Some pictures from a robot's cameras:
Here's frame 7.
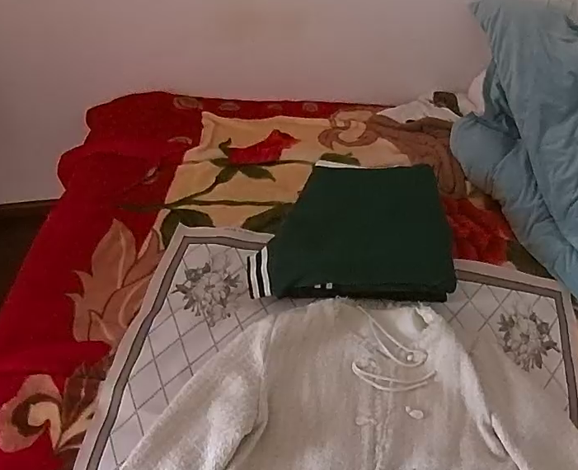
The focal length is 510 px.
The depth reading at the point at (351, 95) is 1.54m.
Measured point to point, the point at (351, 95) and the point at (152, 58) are 0.62m apart.
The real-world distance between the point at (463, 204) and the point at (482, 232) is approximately 0.10m.
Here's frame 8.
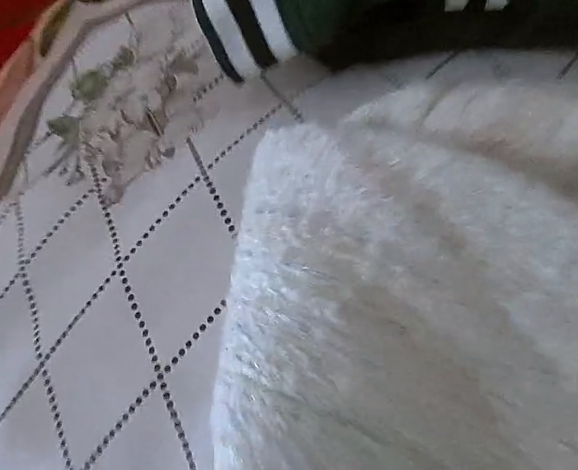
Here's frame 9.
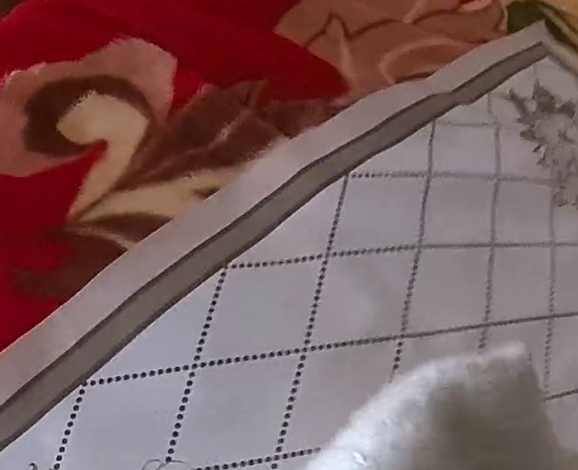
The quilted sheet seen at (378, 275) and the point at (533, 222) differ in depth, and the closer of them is the quilted sheet seen at (378, 275).
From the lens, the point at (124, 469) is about 0.23m away.
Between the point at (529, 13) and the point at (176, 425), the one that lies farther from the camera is the point at (529, 13).
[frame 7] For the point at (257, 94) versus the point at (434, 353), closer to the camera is the point at (434, 353).
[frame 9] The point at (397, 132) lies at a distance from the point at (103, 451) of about 0.30m.
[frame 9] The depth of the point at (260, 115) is 0.36m.
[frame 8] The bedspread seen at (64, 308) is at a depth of 0.26m.
